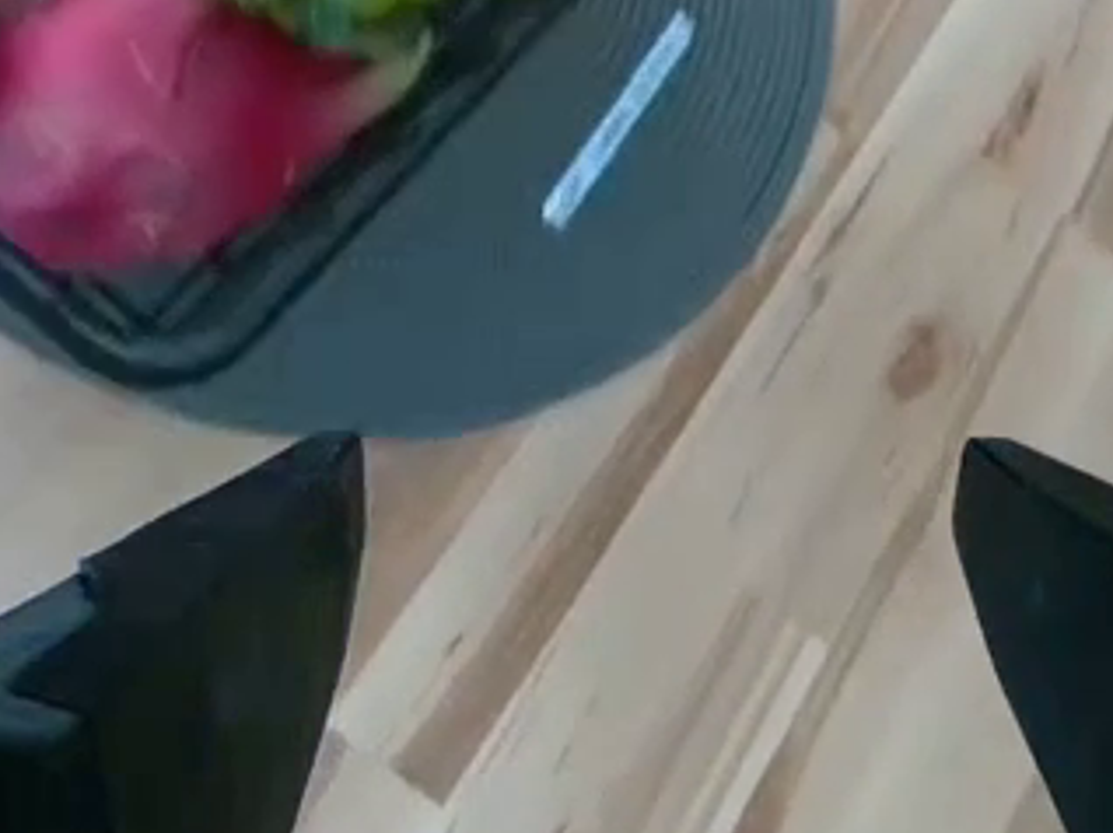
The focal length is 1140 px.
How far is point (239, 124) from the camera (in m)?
0.286
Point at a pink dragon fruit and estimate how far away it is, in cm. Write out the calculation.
Pixel: (138, 127)
Edge pixels: (69, 267), (218, 1)
Span in the image = sqrt((218 - 69)**2 + (267 - 1)**2) = 305 px
Physical span ~ 7.6 cm
Distance from the camera = focal length * physical span / span in the image = 1140 * 7.6 / 305 = 28.4 cm
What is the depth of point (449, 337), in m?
0.376
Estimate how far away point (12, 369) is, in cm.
33.1
